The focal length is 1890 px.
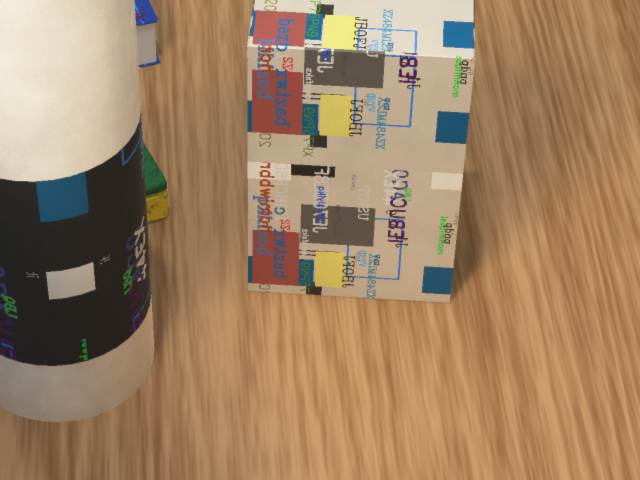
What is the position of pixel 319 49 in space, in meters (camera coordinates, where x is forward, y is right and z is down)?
(0.844, 0.000, -0.085)

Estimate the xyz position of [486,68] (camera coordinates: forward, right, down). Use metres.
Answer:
(1.087, 0.096, -0.099)

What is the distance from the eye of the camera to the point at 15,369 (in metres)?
0.871

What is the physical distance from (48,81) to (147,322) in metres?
0.179

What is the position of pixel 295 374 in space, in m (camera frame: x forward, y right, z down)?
(0.917, -0.012, 0.065)

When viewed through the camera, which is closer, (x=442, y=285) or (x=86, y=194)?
(x=86, y=194)

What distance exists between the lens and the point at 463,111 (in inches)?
34.01

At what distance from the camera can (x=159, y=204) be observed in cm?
98.2

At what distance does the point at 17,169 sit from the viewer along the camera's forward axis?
0.779m

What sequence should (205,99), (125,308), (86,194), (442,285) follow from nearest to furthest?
1. (86,194)
2. (125,308)
3. (442,285)
4. (205,99)

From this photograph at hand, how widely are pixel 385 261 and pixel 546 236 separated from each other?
0.103 m

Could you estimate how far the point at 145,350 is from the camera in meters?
0.901

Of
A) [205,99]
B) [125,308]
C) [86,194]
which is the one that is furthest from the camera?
[205,99]

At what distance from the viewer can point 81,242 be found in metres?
0.815

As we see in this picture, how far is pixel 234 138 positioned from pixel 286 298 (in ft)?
0.408

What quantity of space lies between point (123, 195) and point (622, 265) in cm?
29.0

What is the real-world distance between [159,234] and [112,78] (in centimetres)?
22.4

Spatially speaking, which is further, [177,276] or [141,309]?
[177,276]

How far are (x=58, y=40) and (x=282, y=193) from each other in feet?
0.649

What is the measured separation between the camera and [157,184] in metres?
0.973

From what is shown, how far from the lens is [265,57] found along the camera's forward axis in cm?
84.8

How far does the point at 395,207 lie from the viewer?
35.77 inches

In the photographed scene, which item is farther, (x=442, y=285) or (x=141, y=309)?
(x=442, y=285)
